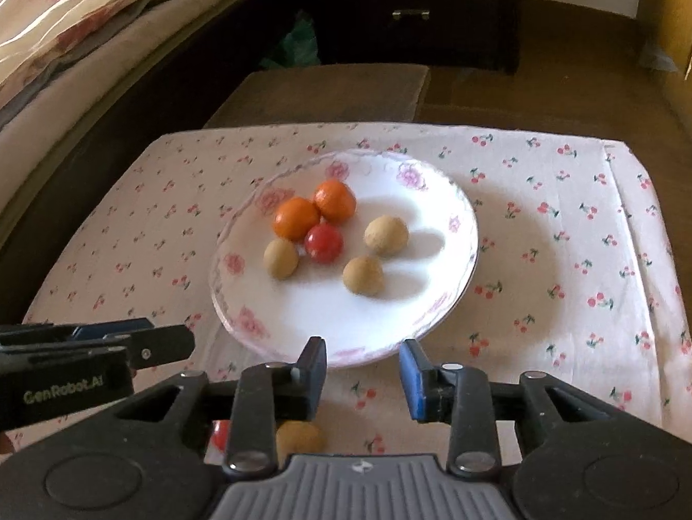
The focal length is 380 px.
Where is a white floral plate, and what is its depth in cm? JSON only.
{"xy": [273, 317], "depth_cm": 25.7}
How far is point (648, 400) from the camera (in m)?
0.178
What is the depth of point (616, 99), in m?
0.798
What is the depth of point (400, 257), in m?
0.273
